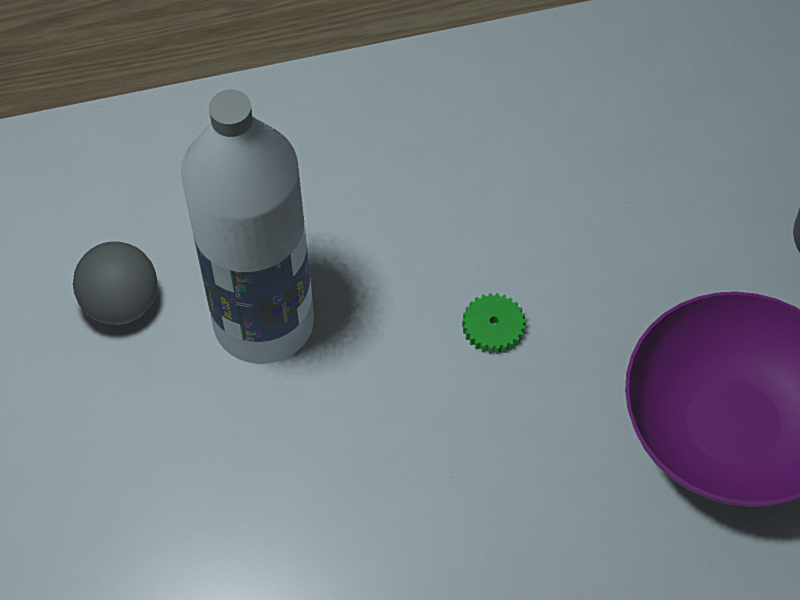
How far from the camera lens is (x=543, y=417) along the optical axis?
141.9 centimetres

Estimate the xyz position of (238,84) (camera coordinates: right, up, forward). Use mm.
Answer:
(-152, 203, 1591)

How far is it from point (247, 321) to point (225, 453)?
0.114 m

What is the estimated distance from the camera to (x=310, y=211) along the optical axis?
1521 millimetres

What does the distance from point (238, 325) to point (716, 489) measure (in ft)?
1.348

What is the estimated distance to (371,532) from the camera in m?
1.369

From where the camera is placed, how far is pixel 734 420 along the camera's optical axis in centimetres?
141.2

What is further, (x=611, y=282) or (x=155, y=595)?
(x=611, y=282)

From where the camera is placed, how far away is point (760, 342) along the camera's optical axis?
1.431m

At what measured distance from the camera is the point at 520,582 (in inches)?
53.06

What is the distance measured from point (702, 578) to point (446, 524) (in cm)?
20.9

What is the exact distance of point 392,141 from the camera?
5.112ft

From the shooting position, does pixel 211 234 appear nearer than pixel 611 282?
Yes

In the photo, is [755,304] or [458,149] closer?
[755,304]

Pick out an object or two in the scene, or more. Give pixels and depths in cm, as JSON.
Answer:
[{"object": "bowl", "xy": [722, 397], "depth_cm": 142.3}, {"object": "bottle", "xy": [249, 232], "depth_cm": 126.1}]

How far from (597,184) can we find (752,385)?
0.780 ft

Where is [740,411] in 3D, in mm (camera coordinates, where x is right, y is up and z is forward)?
(285, -93, 1416)

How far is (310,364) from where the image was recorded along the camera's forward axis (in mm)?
1445
